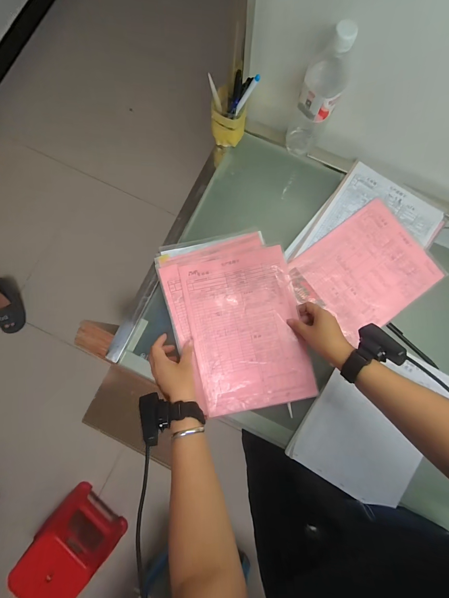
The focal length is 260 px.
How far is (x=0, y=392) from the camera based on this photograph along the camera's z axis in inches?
52.62

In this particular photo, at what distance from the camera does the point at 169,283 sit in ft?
1.735

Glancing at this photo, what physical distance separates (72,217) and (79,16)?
1080mm

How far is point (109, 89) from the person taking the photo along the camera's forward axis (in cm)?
165.9

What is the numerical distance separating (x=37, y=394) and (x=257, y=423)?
4.467ft

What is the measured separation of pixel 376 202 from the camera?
55.3 cm

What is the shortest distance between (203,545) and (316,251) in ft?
1.662

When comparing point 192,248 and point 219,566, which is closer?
point 219,566

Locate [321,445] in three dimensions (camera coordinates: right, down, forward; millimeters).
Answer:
(187, 282, 506)

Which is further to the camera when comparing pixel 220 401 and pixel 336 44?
pixel 220 401

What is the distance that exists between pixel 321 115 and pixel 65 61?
1.835m

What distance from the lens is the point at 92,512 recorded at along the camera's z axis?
3.688ft

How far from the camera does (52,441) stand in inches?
51.65

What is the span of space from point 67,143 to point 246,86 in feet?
5.575

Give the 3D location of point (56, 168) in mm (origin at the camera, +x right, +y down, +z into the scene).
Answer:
(-1062, -825, 1666)

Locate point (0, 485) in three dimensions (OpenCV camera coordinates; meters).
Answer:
(-1.030, 0.861, 1.211)

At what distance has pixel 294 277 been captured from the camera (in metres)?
0.545

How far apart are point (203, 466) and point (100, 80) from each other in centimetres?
213.9

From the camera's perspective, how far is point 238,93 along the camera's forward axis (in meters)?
0.456

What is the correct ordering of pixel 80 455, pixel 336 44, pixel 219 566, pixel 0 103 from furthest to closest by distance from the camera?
pixel 0 103 → pixel 80 455 → pixel 336 44 → pixel 219 566

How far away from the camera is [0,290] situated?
121.1 cm

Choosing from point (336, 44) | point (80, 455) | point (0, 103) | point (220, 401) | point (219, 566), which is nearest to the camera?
point (219, 566)

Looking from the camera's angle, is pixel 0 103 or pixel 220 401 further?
pixel 0 103
